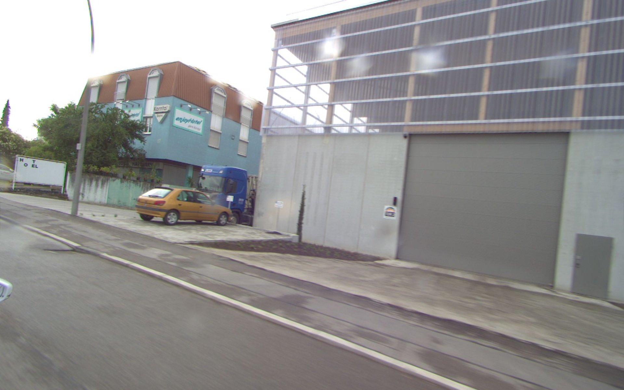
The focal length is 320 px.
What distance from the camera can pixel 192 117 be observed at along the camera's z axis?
2685 centimetres

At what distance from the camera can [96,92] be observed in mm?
31421

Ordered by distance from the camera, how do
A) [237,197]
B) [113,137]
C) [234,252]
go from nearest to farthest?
1. [234,252]
2. [237,197]
3. [113,137]

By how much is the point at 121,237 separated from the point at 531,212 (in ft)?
48.7

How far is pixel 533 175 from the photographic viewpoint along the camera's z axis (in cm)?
1325

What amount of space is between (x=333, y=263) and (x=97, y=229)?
733 cm

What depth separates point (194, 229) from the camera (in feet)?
39.6

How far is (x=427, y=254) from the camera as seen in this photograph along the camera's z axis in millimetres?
15130

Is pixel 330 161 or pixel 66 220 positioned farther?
pixel 330 161

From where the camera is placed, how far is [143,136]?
88.0ft

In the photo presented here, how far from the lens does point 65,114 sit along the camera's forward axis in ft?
83.9

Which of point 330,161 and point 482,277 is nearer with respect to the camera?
point 482,277

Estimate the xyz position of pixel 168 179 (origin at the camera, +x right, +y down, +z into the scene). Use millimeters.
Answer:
(-13038, -2133, 28907)

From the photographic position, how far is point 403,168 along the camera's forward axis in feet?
51.4

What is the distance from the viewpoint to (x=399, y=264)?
1466 cm

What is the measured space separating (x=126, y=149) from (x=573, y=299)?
90.3 feet

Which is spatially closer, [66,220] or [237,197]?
[66,220]

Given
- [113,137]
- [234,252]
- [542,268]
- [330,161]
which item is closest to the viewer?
[234,252]

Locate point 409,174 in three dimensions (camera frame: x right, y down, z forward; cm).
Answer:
(471, -138, 1584)

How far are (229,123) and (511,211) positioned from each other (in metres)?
24.7

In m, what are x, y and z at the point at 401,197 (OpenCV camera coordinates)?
(4.32, -0.29, 15.65)

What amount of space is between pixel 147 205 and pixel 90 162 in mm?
13485

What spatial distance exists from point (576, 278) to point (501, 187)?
4.22 metres
